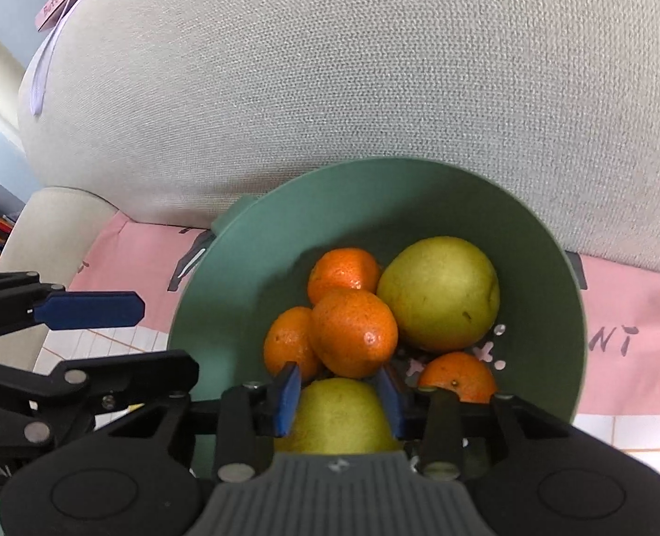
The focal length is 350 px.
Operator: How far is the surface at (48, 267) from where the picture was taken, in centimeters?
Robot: Depth: 36.2 centimeters.
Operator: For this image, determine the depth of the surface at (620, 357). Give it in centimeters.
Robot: I'd say 15.2 centimeters.
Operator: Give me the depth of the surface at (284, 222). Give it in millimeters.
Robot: Its depth is about 210 millimeters.
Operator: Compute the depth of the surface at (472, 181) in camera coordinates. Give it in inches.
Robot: It's 6.4 inches away.
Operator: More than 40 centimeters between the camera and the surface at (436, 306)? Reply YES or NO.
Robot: NO
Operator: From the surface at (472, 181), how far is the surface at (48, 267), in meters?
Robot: My estimate is 0.500 meters.
